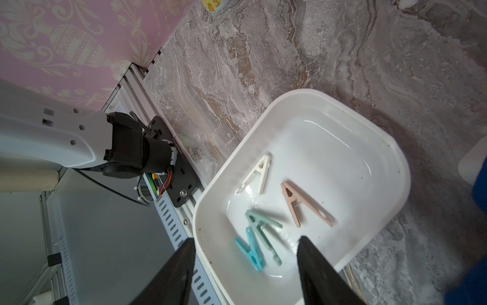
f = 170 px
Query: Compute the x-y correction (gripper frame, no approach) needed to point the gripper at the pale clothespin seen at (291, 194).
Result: 6.9 cm right, 7.8 cm down
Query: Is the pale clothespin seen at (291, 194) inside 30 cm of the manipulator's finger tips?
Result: Yes
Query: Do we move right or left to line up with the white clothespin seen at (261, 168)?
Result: right
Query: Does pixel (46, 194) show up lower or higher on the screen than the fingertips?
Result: Higher
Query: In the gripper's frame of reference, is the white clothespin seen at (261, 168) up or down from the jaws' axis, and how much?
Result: 5.9 cm down
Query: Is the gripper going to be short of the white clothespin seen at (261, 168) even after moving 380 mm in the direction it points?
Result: No
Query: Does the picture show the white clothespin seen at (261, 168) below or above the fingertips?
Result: Above
